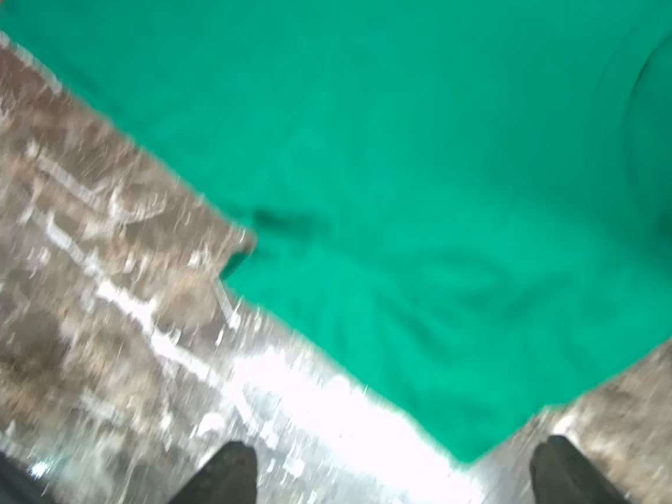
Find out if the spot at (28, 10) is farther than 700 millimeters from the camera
nope

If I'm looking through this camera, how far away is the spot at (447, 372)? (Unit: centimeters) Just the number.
24.2

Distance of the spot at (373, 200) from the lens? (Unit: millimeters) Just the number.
263

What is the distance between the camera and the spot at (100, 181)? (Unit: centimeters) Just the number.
36.4

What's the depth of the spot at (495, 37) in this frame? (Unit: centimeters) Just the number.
23.5

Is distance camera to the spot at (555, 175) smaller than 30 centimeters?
yep

